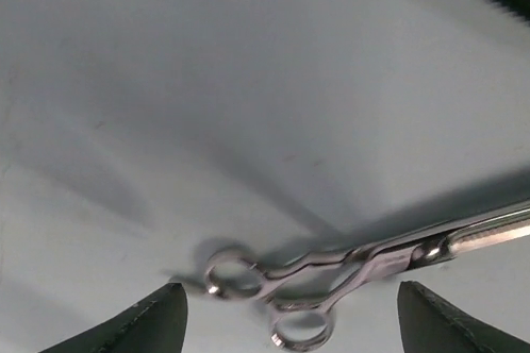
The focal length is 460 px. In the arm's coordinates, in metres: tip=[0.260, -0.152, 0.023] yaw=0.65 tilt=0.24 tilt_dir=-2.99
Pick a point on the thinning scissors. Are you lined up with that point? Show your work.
Thinning scissors: pixel (432, 245)
Where the gripper would land: (298, 263)
Error right in the image: about 0.041 m
Error up in the image: about 0.019 m
Image right, in the arm's axes = (cos(yaw), sin(yaw)) = (cos(0.65), sin(0.65)) = (0.796, 0.605)
Image up, in the arm's axes = (-sin(yaw), cos(yaw)) = (-0.605, 0.796)
Move = error right * image right + error up * image up = 0.041 * (0.796, 0.605) + 0.019 * (-0.605, 0.796) = (0.021, 0.040) m
New position = tip + move = (0.260, -0.152) + (0.021, 0.040) = (0.281, -0.112) m
Length of the move = sqrt(0.021^2 + 0.040^2) = 0.045 m
Lined up (within 0.02 m)? 0.045 >= 0.02, so no
